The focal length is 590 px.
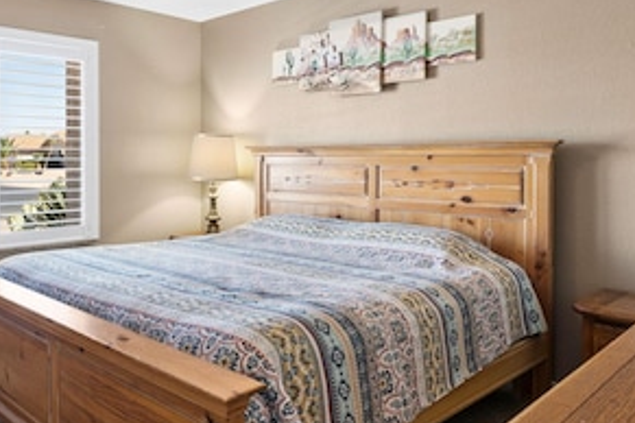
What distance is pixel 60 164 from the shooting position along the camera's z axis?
408cm

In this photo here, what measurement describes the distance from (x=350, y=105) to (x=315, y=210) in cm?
75

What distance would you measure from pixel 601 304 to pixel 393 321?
116 centimetres

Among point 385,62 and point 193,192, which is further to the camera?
point 193,192

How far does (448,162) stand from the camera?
349cm

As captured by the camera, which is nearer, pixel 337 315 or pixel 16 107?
pixel 337 315

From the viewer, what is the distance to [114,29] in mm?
4307

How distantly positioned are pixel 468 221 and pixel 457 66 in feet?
3.01

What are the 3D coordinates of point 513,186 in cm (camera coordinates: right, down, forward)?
(99, -15, 327)

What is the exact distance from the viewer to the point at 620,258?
3.17m

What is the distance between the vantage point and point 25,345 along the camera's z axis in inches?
92.8

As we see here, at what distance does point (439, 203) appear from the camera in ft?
11.6

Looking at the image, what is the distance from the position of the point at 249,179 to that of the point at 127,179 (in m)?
0.98

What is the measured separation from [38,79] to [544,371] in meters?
3.59

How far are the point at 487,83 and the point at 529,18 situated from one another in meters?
0.40

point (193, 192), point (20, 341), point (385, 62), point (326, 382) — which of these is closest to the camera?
point (326, 382)

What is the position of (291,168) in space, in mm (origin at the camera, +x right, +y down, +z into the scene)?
(-215, -320, 4251)

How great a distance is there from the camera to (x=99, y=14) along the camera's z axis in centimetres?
419

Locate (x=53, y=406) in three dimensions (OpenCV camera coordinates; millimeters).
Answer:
(-1021, 743, 2212)

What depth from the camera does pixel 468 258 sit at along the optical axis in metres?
3.07

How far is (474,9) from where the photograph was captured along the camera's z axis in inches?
137

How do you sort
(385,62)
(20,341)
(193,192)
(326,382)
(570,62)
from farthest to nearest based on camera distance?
(193,192), (385,62), (570,62), (20,341), (326,382)

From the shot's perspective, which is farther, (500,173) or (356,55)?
(356,55)
